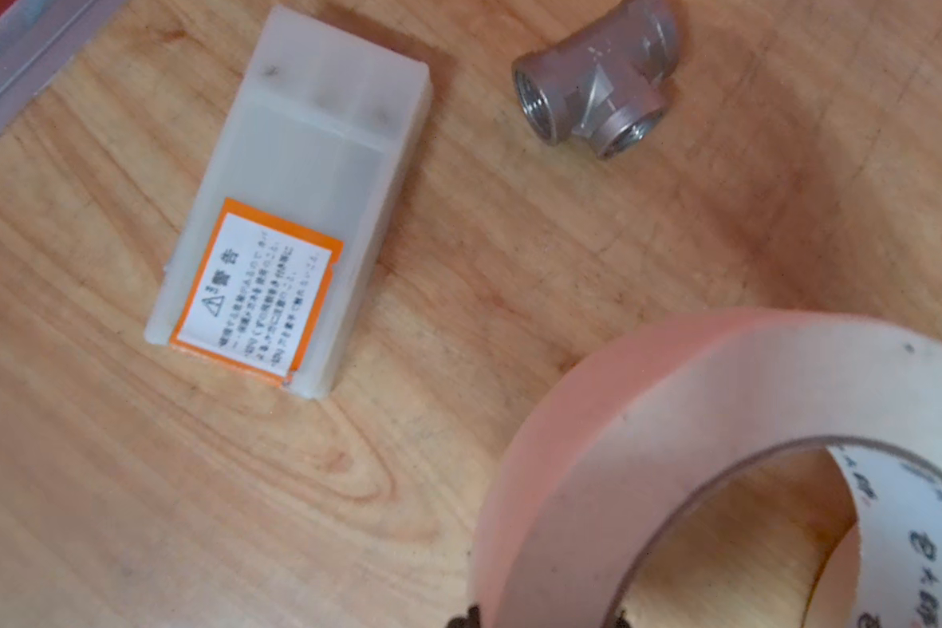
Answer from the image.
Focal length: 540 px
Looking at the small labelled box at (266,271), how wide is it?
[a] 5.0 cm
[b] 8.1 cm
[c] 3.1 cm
[a] 5.0 cm
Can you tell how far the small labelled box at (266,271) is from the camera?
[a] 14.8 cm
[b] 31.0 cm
[a] 14.8 cm
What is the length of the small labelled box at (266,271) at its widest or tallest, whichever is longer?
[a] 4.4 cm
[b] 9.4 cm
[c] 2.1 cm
[b] 9.4 cm
